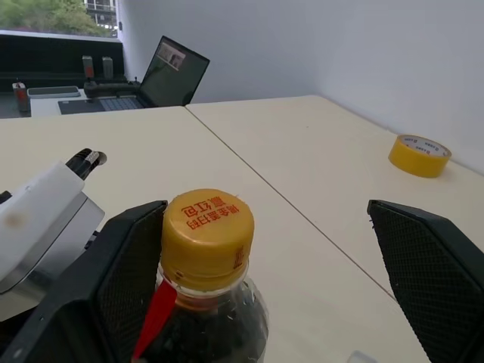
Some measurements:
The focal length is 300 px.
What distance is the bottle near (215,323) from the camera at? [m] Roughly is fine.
0.09 m
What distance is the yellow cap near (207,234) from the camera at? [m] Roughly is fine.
0.08 m
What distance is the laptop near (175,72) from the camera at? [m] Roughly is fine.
0.91 m
